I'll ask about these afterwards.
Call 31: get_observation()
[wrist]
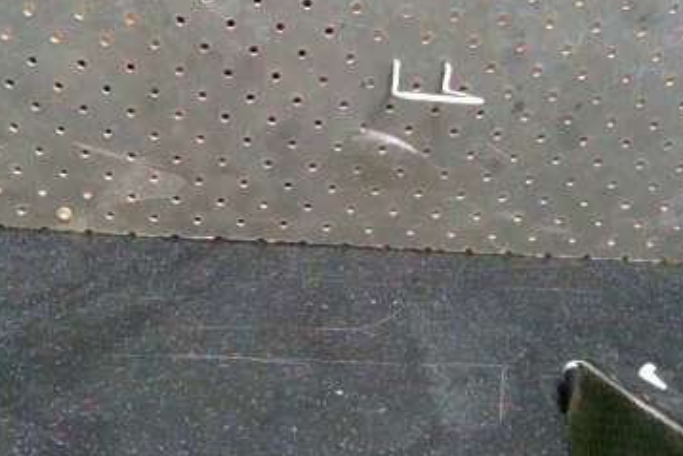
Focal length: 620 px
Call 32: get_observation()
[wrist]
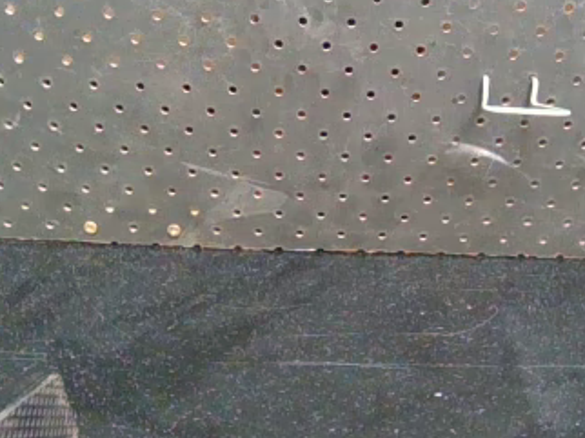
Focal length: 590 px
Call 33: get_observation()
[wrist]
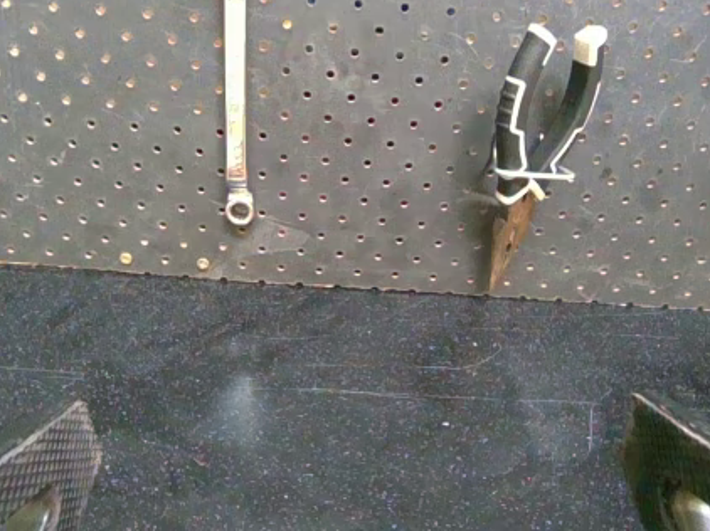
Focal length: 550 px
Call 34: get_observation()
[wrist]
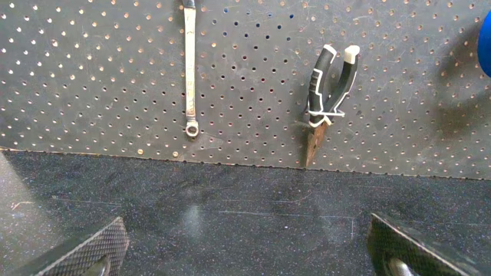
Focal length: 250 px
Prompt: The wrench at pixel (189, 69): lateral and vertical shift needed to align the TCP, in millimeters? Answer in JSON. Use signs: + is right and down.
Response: {"right_mm": -79, "down_mm": -12}

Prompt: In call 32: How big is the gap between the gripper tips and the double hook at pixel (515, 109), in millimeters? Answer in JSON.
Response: {"estimate_mm": 274}

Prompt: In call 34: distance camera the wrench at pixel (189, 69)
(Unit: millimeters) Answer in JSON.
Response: {"estimate_mm": 313}

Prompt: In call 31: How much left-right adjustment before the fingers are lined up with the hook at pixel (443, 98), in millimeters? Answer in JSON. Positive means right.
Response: {"right_mm": 88}

